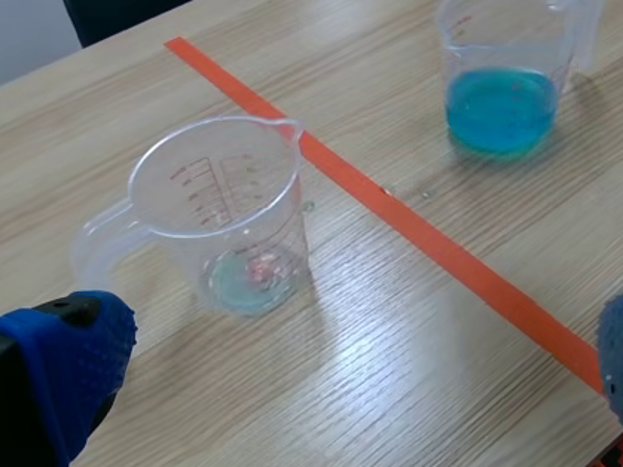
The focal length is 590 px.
How far away from the viewer does the spot at (556, 85) sit?
Answer: 381 mm.
Give the range difference of the spot at (601, 136) relative to the spot at (152, 405).
Answer: 98 mm.
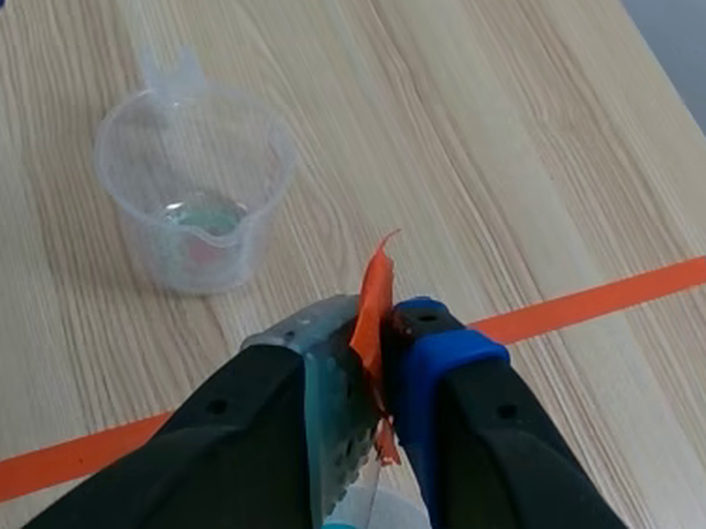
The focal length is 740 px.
How far away from the viewer does the spot at (40, 21) sit?
Answer: 520 mm.
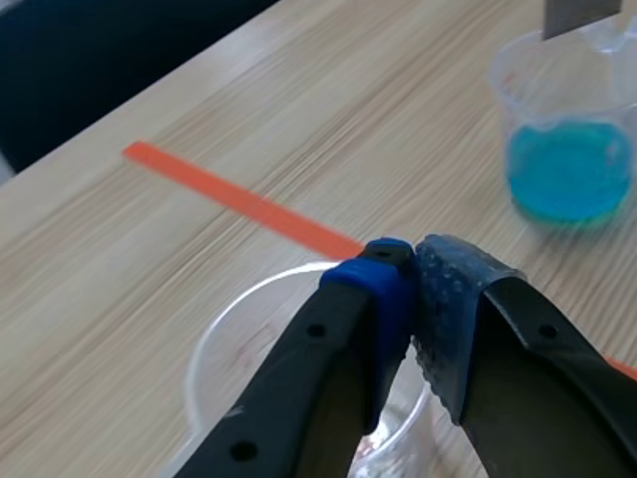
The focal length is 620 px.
How far away from the viewer does the spot at (595, 132) sit?
Answer: 305 mm.
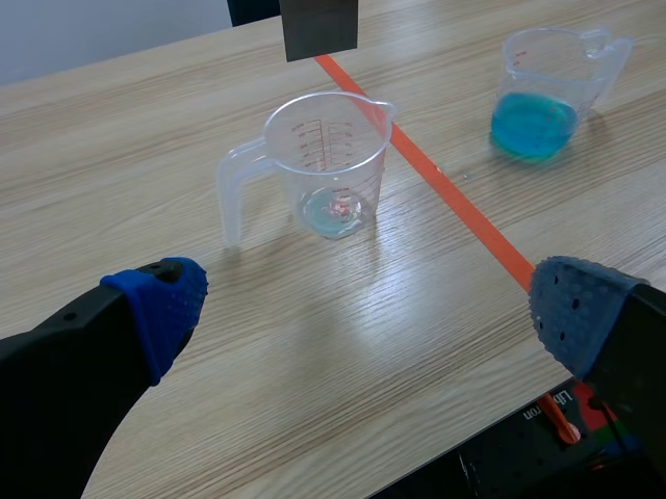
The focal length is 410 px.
How far away from the viewer does the spot at (508, 368) sit?
Answer: 275 mm.
